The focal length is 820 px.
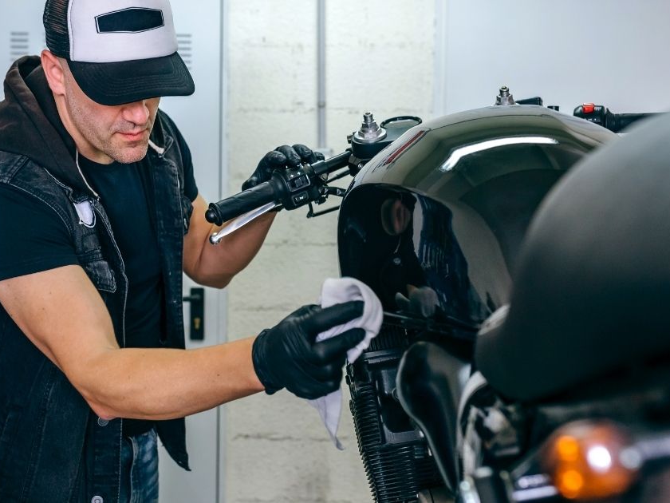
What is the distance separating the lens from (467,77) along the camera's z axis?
7.42 ft

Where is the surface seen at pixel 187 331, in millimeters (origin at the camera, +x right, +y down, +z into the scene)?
(-413, 225, 2268)

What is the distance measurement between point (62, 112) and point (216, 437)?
1.25m

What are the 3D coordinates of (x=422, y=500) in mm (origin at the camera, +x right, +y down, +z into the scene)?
(80, 228, 755)

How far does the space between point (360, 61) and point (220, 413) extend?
1.06 meters

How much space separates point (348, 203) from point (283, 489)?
1.63 m

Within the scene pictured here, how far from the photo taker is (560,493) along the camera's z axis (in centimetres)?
41

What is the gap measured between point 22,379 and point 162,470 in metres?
1.12

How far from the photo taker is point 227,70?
2.23 metres

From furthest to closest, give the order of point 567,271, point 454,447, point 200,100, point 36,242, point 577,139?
point 200,100 > point 36,242 > point 577,139 > point 454,447 > point 567,271

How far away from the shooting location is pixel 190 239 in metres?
1.64

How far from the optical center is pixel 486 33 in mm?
2256

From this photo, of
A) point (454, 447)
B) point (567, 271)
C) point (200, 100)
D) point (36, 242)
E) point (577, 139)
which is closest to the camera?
point (567, 271)

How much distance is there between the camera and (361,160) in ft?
3.59

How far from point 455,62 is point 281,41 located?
477 mm

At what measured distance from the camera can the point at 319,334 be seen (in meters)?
0.80

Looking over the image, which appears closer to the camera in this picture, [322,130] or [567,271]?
[567,271]

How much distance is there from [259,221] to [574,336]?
115 cm

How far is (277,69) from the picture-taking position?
2.24 metres

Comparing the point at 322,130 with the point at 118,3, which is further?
the point at 322,130

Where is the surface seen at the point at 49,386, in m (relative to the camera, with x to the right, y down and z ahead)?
(-0.45, 0.21, 1.25)

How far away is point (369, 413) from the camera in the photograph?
0.85 m

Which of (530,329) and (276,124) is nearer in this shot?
(530,329)
